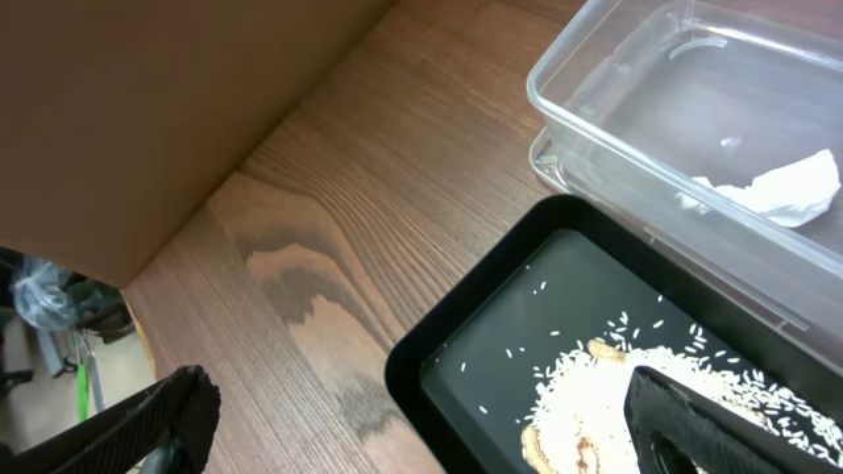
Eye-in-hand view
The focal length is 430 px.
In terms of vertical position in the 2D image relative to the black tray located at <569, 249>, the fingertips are further down.
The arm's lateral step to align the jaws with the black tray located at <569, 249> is 11.0 cm right.
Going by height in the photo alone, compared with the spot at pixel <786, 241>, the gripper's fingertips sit lower.
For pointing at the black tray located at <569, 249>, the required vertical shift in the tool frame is down.
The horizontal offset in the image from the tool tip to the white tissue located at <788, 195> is 21.7 cm right.
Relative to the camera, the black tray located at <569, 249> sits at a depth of 31.9 cm.
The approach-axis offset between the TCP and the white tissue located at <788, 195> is 16.5 cm.
